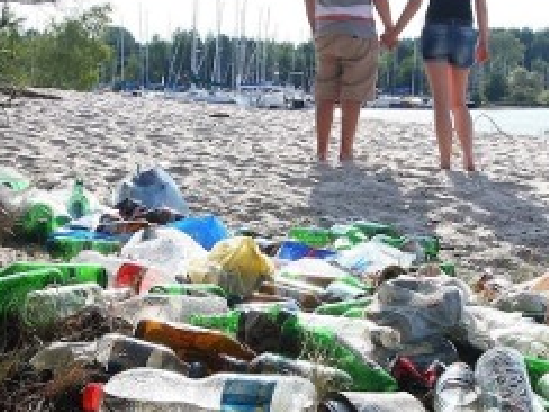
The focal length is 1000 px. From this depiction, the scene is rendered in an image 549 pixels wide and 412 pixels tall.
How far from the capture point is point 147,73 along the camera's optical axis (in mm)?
68765

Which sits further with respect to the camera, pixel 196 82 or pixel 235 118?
pixel 196 82

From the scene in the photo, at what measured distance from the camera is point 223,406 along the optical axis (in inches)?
90.2

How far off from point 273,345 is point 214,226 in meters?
1.78

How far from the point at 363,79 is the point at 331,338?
4.84 m

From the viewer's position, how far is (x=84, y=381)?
2488 mm

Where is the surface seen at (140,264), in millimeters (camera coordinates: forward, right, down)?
(3606, -472, 209)

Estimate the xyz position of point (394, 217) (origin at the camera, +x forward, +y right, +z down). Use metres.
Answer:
(5.89, 0.71, 0.07)

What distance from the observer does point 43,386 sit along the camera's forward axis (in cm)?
251

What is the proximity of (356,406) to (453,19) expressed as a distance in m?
5.05

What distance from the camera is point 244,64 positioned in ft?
188

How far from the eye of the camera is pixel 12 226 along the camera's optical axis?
4.80m

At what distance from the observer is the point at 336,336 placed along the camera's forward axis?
2.70 m

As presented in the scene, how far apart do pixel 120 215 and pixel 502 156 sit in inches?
213

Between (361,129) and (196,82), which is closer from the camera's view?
(361,129)

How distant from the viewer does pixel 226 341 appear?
2.64m

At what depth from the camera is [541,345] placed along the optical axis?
296cm

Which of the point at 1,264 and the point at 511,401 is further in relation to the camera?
the point at 1,264

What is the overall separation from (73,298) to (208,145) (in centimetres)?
637

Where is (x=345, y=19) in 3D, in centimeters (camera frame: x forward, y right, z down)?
(710, 50, -131)

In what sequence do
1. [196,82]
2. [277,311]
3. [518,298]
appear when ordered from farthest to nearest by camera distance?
[196,82] → [518,298] → [277,311]

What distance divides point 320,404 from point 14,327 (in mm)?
1136

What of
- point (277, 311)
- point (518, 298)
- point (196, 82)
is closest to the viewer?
point (277, 311)
